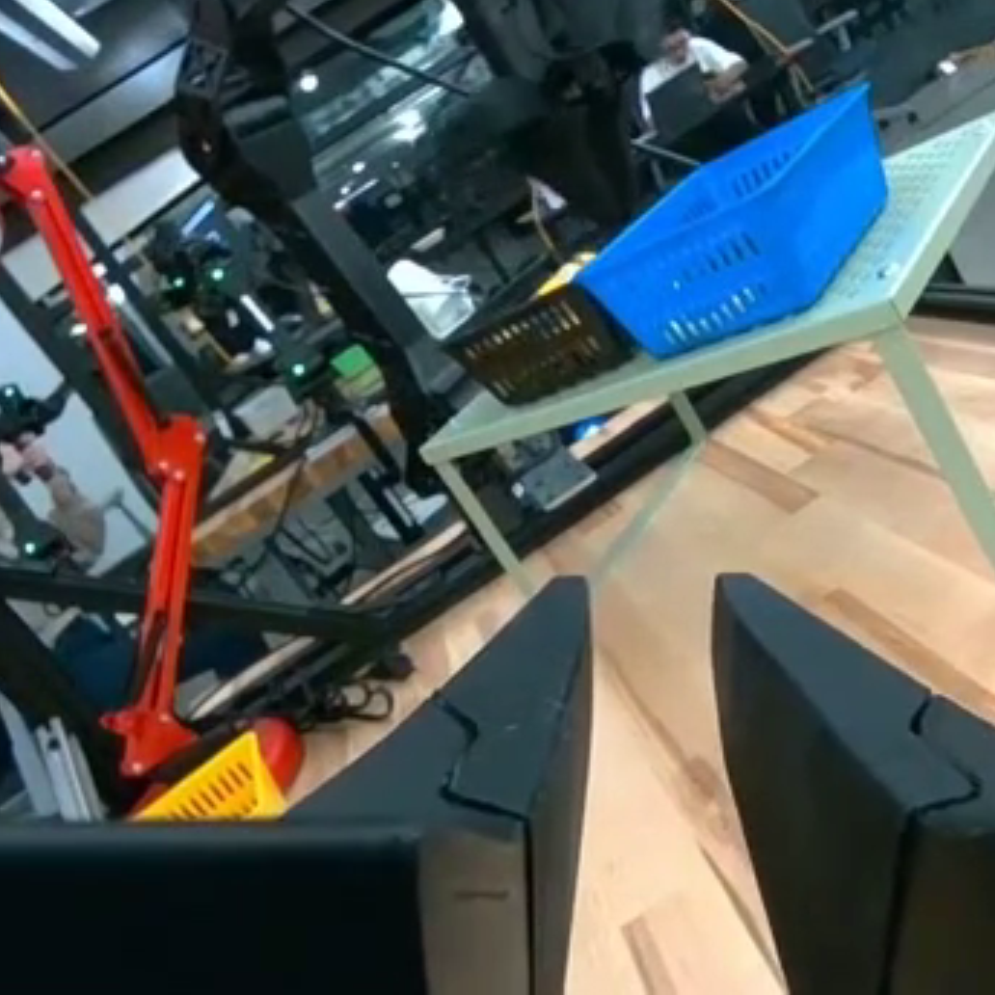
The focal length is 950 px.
[request] Say whether the arm needs to shift left or right to align with the blue bin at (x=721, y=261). Tell me briefly.
[reply] Pretty sure it's right.
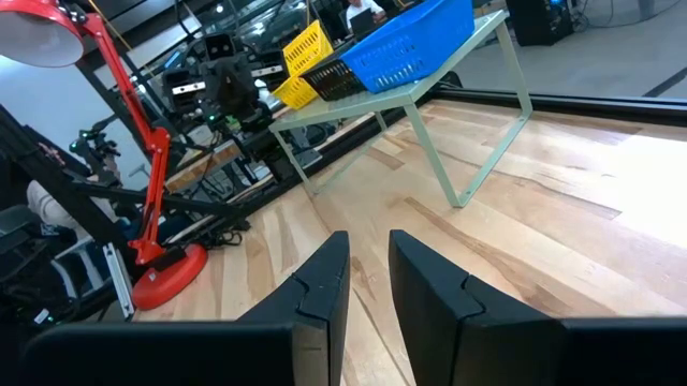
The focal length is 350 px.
[request] Say whether the arm needs to shift left or right to align with the blue bin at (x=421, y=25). Tell me briefly.
[reply] Pretty sure it's right.
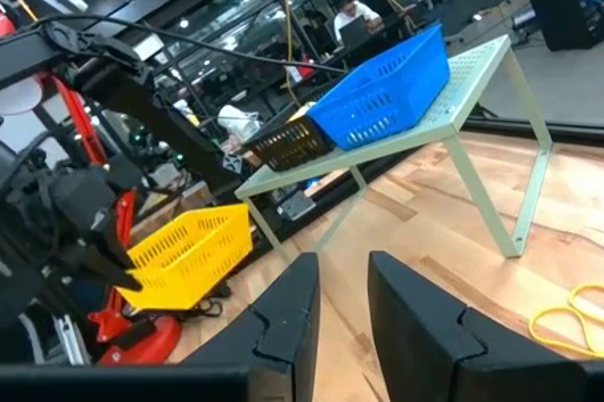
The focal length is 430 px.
[request] Say whether the arm needs to shift left or right to align with the blue bin at (x=375, y=105). Tell me briefly.
[reply] Pretty sure it's right.
